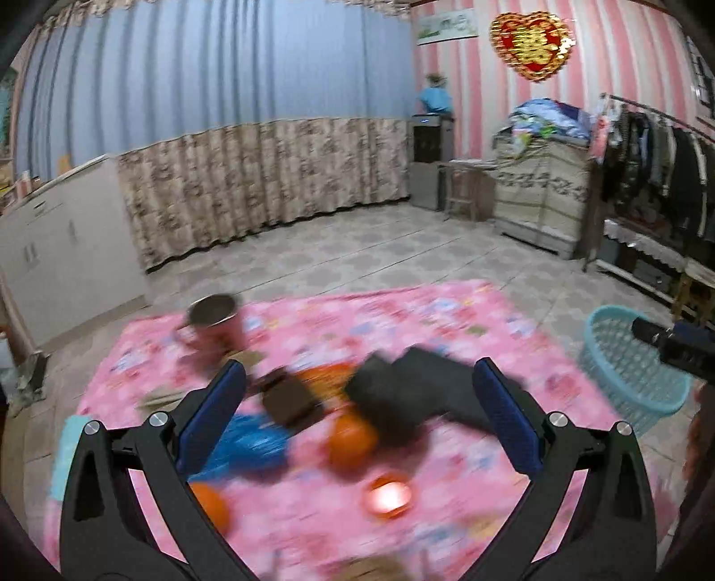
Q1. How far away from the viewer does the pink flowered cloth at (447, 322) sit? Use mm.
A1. Around 387 millimeters

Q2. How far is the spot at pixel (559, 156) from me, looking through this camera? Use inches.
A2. Around 55.5 inches

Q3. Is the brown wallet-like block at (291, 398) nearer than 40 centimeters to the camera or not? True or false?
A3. True

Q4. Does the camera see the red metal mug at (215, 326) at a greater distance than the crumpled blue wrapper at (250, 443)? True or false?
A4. True

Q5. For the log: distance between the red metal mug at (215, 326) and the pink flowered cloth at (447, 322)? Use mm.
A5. Around 313 millimeters

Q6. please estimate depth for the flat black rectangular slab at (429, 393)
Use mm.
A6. Around 214 millimeters

